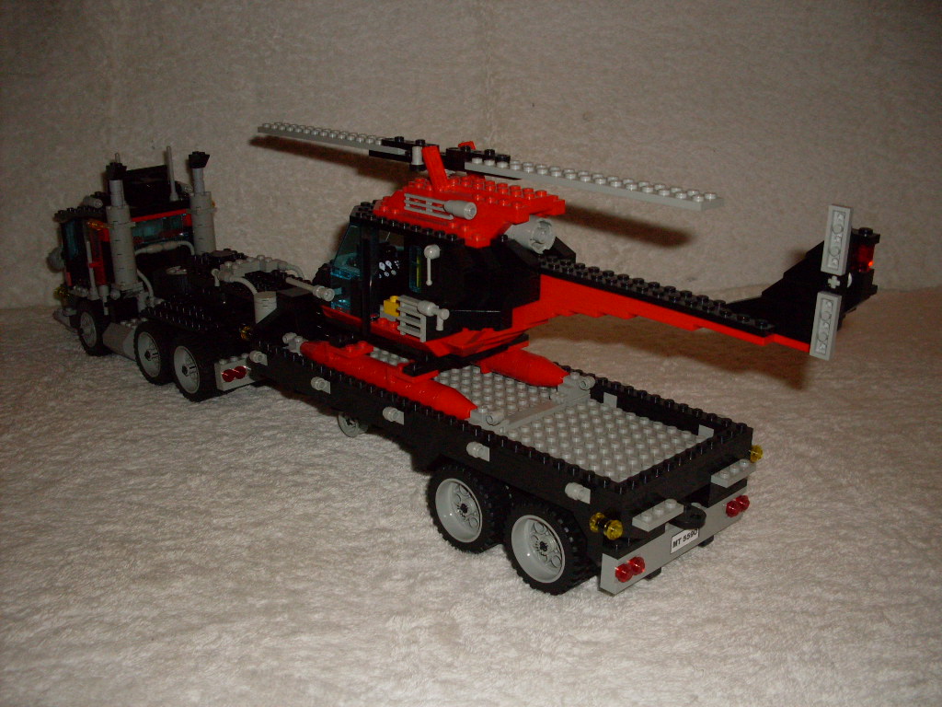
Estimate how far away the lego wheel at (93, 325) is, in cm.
72.9
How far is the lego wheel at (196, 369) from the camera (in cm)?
64.9
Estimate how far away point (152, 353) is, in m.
0.668
